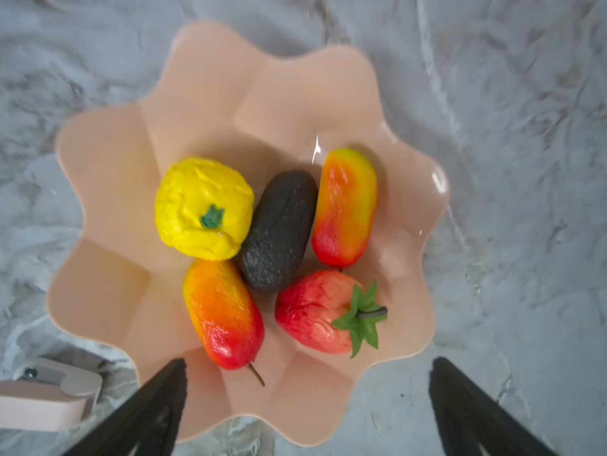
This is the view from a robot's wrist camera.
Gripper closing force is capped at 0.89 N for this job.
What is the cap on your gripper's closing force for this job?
My closing force is capped at 0.89 N.
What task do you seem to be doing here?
Picking or placing toy produce
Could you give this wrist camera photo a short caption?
Toy fruit in a wavy-edged bowl
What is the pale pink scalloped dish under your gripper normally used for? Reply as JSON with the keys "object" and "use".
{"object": "bowl", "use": "holding or serving food such as fruit"}
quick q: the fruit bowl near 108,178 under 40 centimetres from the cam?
yes
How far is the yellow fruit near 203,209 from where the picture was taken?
15.1 centimetres
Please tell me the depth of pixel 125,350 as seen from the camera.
17.2 centimetres
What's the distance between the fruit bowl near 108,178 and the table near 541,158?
36.8 centimetres
